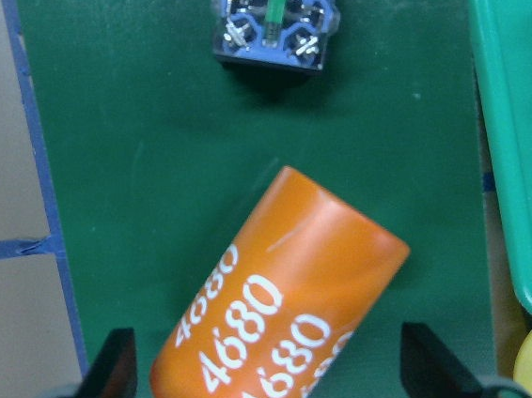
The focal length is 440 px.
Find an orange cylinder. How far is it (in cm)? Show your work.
Pixel: (307, 265)
Endpoints: (211, 274), (335, 359)
Size in pixels = √((335 - 211)² + (359 - 274)²) = 150 px
True size ≈ 4.3 cm
Distance = focal length × true size / size in pixels = 440 × 4.3 / 150 = 12.6 cm
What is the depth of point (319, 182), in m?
0.150
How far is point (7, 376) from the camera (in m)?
0.238
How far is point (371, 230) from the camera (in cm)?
11.4
